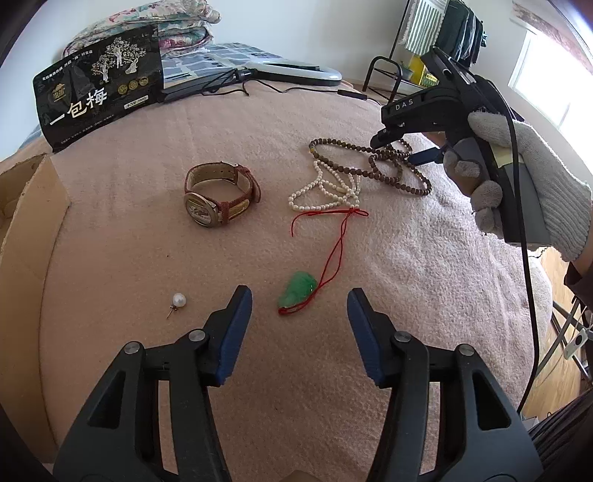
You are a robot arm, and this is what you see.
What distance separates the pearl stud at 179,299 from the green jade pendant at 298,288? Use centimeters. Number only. 7.5
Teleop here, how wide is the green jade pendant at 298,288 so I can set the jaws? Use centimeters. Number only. 1.5
